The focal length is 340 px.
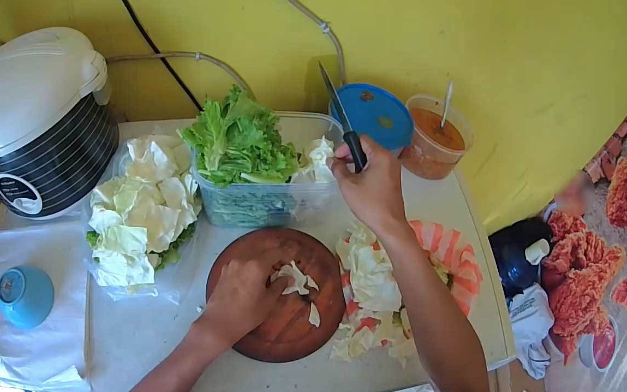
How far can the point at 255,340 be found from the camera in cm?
39.2

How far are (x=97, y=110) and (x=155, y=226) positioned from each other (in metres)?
0.196

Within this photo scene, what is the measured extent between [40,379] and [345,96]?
26.04 inches

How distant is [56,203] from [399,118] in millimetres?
576

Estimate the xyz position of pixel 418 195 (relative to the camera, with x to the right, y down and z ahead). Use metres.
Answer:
(0.212, -0.004, 0.654)

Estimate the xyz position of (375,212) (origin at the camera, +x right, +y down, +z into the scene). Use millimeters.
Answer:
(69, 18, 370)

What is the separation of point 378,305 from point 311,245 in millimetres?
127

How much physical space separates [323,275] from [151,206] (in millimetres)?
244

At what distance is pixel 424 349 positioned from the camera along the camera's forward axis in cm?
34.7

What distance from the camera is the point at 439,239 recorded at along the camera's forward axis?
504 mm

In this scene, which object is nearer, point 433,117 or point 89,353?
point 89,353

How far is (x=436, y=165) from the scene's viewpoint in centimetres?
59.4

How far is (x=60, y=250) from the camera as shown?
40.9 centimetres

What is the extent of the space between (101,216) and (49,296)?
0.156 metres

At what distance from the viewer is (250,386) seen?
1.245ft

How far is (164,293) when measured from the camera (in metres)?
0.411

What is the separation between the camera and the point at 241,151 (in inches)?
15.17

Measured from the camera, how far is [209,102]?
0.408 m

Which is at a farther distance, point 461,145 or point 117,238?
point 461,145

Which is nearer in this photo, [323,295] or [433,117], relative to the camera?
[323,295]

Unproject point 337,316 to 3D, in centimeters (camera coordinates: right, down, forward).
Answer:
(3.6, 16.2, 43.5)
